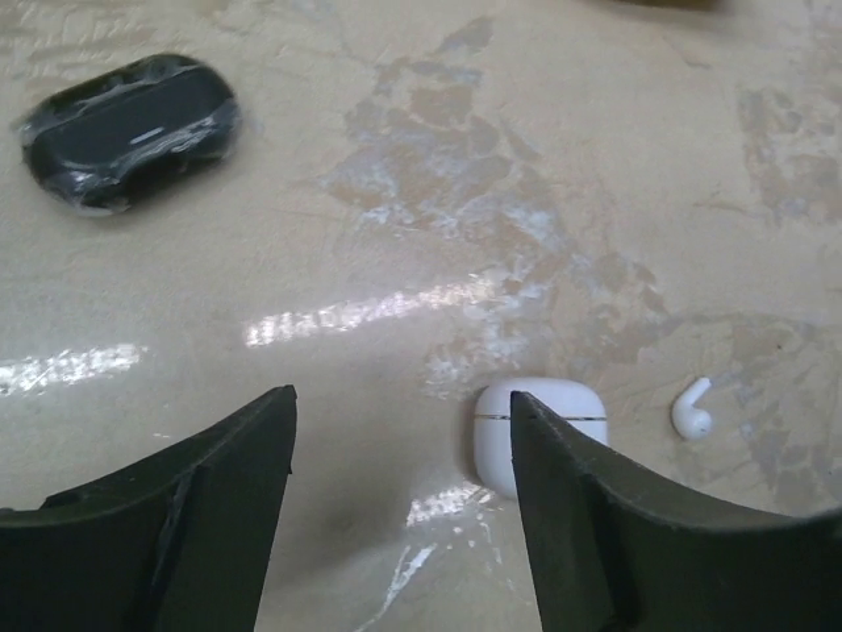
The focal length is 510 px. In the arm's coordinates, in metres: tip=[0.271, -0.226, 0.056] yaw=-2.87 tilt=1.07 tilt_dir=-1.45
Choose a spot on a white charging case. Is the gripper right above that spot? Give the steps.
White charging case: pixel (571, 400)
Going straight down, the gripper lands at: (372, 409)
Gap right in the picture ≈ 0.073 m
Gap up in the picture ≈ 0.004 m
Picture right, in the arm's axes = (cos(yaw), sin(yaw)) = (cos(-2.87), sin(-2.87)) = (-0.963, -0.268)
Picture up, in the arm's axes = (-sin(yaw), cos(yaw)) = (0.268, -0.963)
Move = gap right * picture right + gap up * picture up = 0.073 * (-0.963, -0.268) + 0.004 * (0.268, -0.963) = (-0.069, -0.023) m
Goal = tip + move = (0.271, -0.226) + (-0.069, -0.023) = (0.202, -0.249) m
Distance to move = sqrt((-0.069)^2 + (-0.023)^2) = 0.073 m
Lined up (within 0.02 m)? 0.073 >= 0.02, so no
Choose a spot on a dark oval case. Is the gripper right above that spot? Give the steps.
Dark oval case: pixel (112, 138)
Going straight down, the gripper lands at: (372, 409)
Gap right in the picture ≈ -0.088 m
Gap up in the picture ≈ 0.079 m
Picture right, in the arm's axes = (cos(yaw), sin(yaw)) = (cos(-2.87), sin(-2.87)) = (-0.963, -0.268)
Picture up, in the arm's axes = (-sin(yaw), cos(yaw)) = (0.268, -0.963)
Move = gap right * picture right + gap up * picture up = -0.088 * (-0.963, -0.268) + 0.079 * (0.268, -0.963) = (0.106, -0.052) m
Goal = tip + move = (0.271, -0.226) + (0.106, -0.052) = (0.377, -0.278) m
Distance to move = sqrt(0.106^2 + (-0.052)^2) = 0.118 m
Lined up (within 0.02 m)? 0.118 >= 0.02, so no
